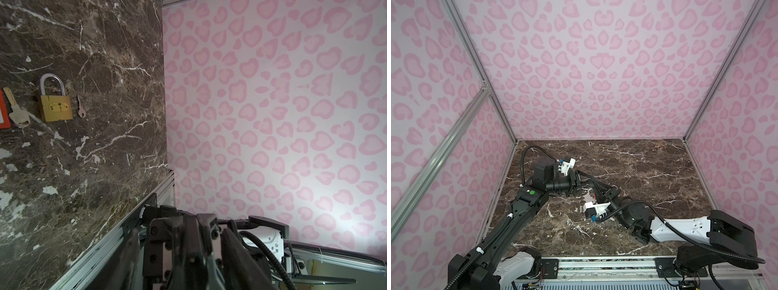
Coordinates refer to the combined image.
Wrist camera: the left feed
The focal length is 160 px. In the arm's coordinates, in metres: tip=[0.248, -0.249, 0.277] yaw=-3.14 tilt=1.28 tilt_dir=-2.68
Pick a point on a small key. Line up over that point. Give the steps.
Small key: pixel (81, 109)
Where the gripper would land: (177, 238)
Offset right in the image ≈ 0.166 m, after correcting for the viewing angle (in raw pixels, the point is left of the landing spot)
Offset up in the image ≈ 0.112 m
Image right, in the arm's axes = (cos(yaw), sin(yaw)) = (cos(-3.14), sin(-3.14)) = (-1.000, -0.002)
Image up, in the arm's axes = (-sin(yaw), cos(yaw)) = (0.002, -1.000)
Move = offset right × image right + offset up × image up = 0.166 × (-1.000, -0.002) + 0.112 × (0.002, -1.000) = (-0.166, -0.112) m
Target = tip + move = (0.248, -0.249) + (-0.166, -0.112) = (0.082, -0.361) m
Length of the move = √((-0.166)² + (-0.112)²) = 0.200 m
Lined up before moving (within 0.02 m)? 0.200 ≥ 0.02, so no
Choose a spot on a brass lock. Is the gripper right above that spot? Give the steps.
Brass lock: pixel (56, 107)
Where the gripper would land: (177, 238)
Offset right in the image ≈ 0.107 m, after correcting for the viewing angle (in raw pixels, the point is left of the landing spot)
Offset up in the image ≈ 0.104 m
Image right, in the arm's axes = (cos(yaw), sin(yaw)) = (cos(-3.14), sin(-3.14)) = (-1.000, -0.002)
Image up, in the arm's axes = (-sin(yaw), cos(yaw)) = (0.002, -1.000)
Move = offset right × image right + offset up × image up = 0.107 × (-1.000, -0.002) + 0.104 × (0.002, -1.000) = (-0.107, -0.104) m
Target = tip + move = (0.248, -0.249) + (-0.107, -0.104) = (0.141, -0.353) m
Length of the move = √((-0.107)² + (-0.104)²) = 0.149 m
Lined up (within 0.02 m)? 0.149 ≥ 0.02, so no
